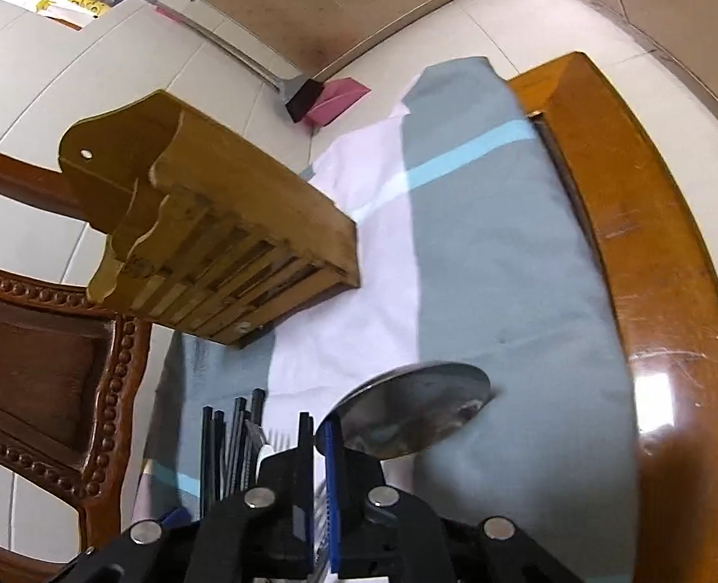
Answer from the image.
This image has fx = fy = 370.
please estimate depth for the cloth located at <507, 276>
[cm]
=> Approximately 16.9 centimeters
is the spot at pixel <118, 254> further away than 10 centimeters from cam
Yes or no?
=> Yes
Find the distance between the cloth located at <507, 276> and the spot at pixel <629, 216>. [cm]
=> Approximately 7.1 centimeters
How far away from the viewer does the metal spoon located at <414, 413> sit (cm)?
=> Approximately 12.8 centimeters
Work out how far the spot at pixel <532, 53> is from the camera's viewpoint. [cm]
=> Approximately 81.2 centimeters
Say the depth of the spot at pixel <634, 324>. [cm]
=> Approximately 12.1 centimeters
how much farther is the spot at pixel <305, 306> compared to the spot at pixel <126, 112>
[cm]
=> Approximately 9.5 centimeters
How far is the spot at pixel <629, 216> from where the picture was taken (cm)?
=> Approximately 13.6 centimeters
